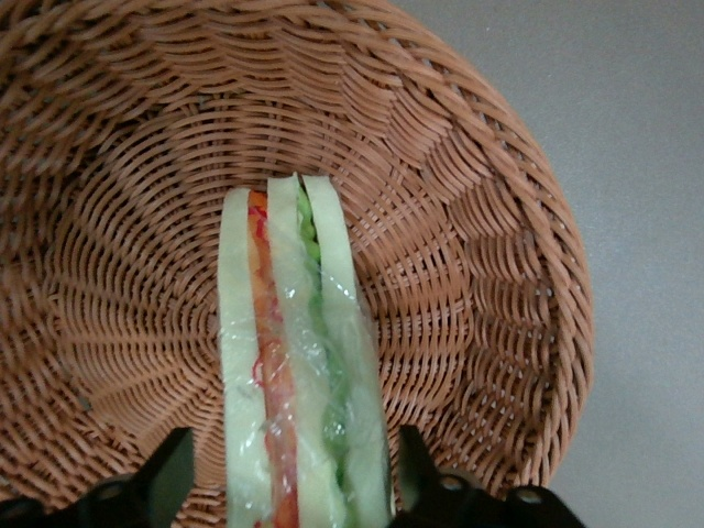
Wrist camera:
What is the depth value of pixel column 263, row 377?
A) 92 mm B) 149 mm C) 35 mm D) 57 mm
B) 149 mm

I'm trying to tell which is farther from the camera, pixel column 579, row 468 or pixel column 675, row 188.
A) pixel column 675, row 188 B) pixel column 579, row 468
B) pixel column 579, row 468

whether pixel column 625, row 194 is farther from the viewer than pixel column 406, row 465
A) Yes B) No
A) Yes

